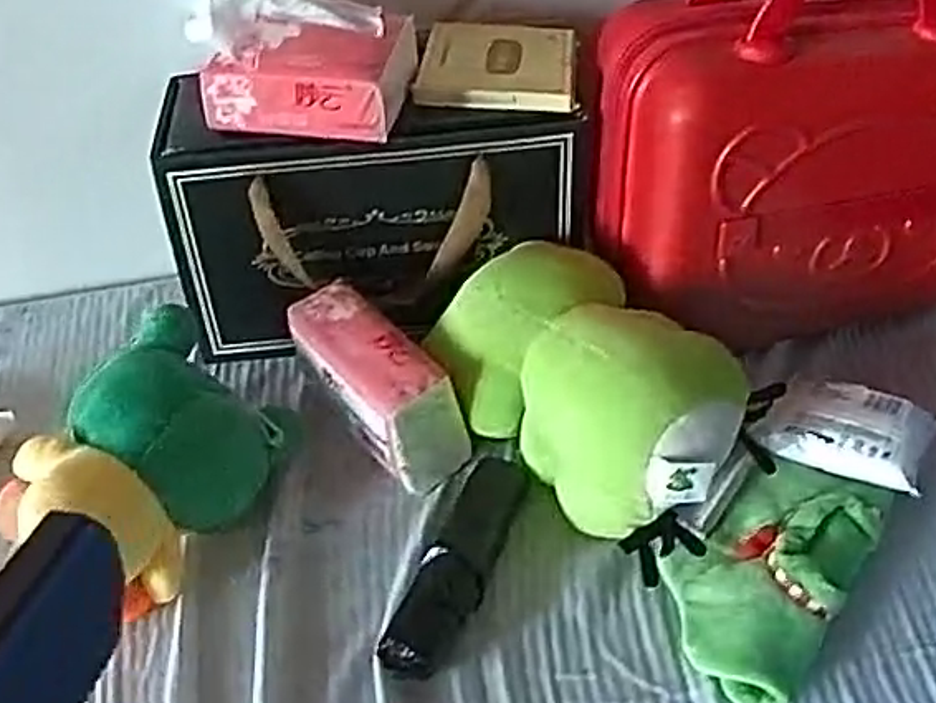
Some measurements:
If the photo is flipped horizontally, on which side of the white sachet near (842,430) would the black tube appear: left or right? right
Looking from the camera, should the label 'the light green plush near (594,389) is on the left of the black tube' be rejected? yes
If you stood in front of the camera facing into its lens, which hand would be on the side of the green crocodile plush near (768,588): left or right? left
For a grab at the centre of this view, which way should the robot correct to get the green crocodile plush near (768,588), right or left? right
